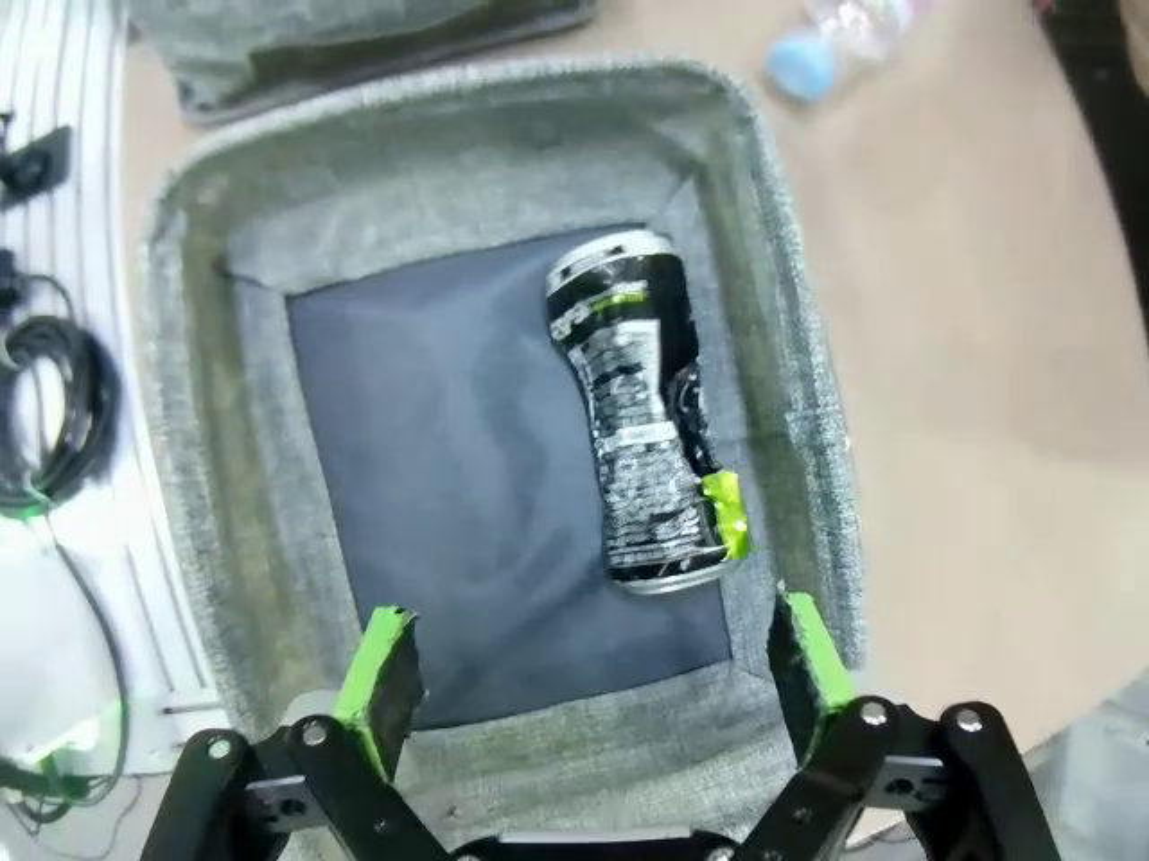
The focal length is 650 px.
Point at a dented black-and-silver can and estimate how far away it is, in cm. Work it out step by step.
Position in the image: (641, 409)
Edges: (604, 238), (686, 587)
Apparent size = √((686 − 604)² + (587 − 238)²) = 359 px
Physical size ≈ 12.9 cm
Distance from the camera = focal length × physical size ÷ apparent size = 650 × 12.9 ÷ 359 = 23.4 cm
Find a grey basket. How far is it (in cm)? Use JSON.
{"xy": [790, 323], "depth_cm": 21.7}
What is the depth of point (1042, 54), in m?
0.308
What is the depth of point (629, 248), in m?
0.224
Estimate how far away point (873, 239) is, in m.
0.295
